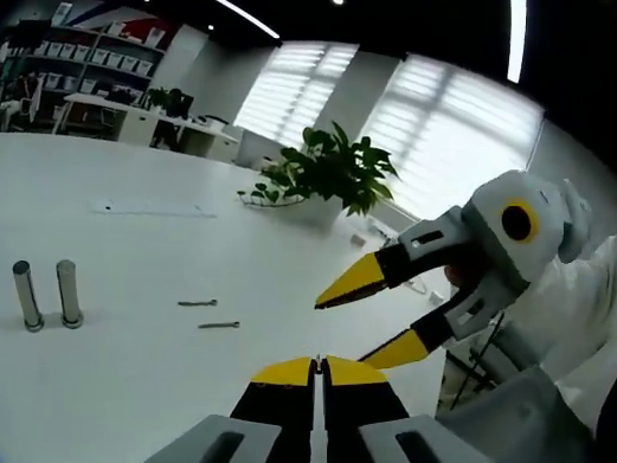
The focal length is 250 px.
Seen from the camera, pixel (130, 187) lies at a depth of 0.5 meters.
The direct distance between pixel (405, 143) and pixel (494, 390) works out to 2.6 meters.
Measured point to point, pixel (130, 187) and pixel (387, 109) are 2.7 meters apart.
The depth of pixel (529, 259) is 0.1 meters.
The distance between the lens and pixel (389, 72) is 2.4 meters.
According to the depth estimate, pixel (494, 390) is 0.2 meters from the camera.
